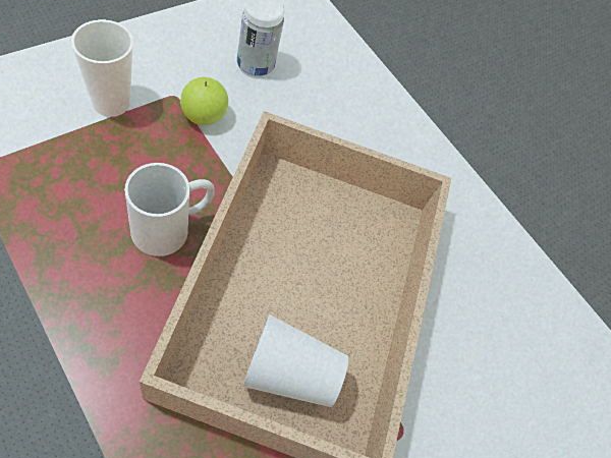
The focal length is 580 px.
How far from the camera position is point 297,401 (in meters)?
0.660

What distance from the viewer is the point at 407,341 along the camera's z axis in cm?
64.4

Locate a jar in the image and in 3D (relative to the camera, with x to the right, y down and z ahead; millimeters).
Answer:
(260, 34), at (-64, -273, 813)

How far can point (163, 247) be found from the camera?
2.291 ft

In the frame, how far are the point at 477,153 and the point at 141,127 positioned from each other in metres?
1.487

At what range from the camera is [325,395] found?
2.003 ft

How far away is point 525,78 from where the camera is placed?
227.3cm

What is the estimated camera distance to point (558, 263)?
1.879m

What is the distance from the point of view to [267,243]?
750 millimetres

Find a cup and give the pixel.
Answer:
[295, 365]

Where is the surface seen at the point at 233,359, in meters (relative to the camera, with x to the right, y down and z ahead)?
(-0.083, 0.151, 0.668)

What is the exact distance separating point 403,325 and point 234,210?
25.5cm

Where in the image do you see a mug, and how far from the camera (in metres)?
[162, 197], 0.725 metres

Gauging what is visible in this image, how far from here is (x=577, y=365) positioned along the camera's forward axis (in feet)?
2.480

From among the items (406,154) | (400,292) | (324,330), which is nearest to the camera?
(324,330)

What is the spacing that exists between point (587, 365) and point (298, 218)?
408 millimetres

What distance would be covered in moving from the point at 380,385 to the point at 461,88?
172.1cm

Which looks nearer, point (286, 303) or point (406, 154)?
point (286, 303)

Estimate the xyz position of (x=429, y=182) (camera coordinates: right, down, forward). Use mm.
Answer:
(161, -60, 772)

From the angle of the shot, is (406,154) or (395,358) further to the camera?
(406,154)
